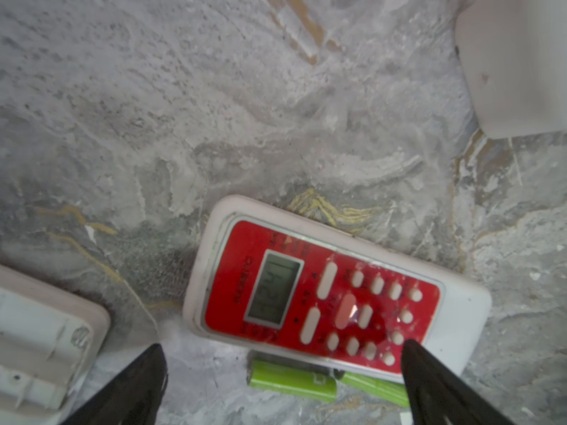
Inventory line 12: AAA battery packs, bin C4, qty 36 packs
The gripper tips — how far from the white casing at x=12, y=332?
Distance is 10.5 cm.
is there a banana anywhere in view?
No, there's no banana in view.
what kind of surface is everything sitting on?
Everything is on a grey, marble-patterned surface.
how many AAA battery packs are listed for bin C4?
Bin C4 is listed with 36 packs of AAA batteries.
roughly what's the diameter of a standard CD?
A standard CD is 12 cm in diameter.
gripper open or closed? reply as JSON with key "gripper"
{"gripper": "open"}
